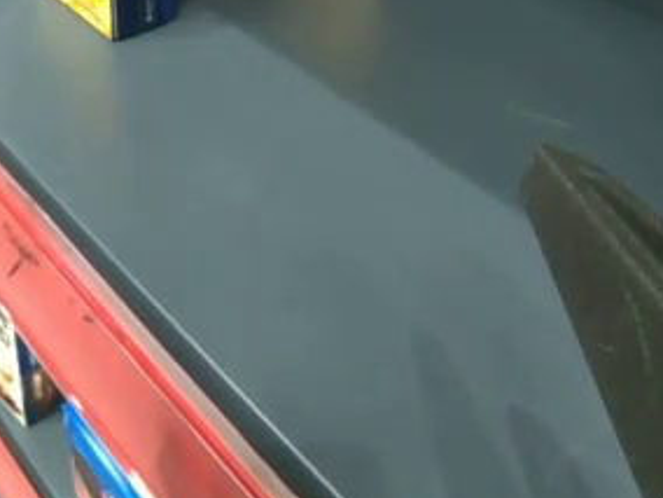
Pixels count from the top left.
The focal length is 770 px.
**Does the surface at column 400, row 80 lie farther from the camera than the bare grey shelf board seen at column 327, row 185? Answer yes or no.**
Yes

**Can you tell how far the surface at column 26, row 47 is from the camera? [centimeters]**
33.0 centimeters or so.

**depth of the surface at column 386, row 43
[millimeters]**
Roughly 366 millimeters.

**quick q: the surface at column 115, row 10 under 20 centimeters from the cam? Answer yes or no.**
No

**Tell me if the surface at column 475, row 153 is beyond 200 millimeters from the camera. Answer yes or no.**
Yes

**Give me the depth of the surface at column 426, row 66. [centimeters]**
About 35.6 centimeters.

